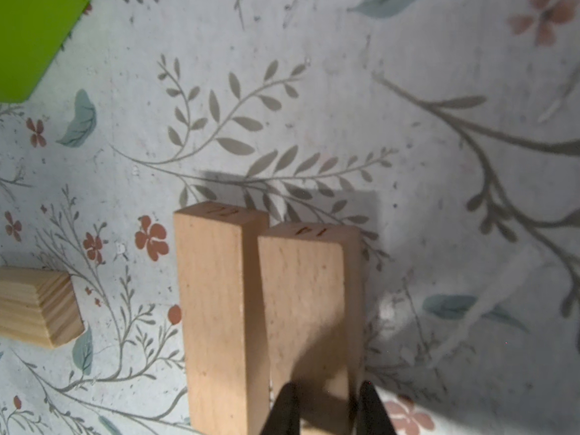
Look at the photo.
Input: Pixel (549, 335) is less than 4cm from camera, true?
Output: nope
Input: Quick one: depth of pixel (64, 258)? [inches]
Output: 6.5
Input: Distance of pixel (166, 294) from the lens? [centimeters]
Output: 13.7
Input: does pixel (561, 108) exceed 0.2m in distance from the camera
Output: nope
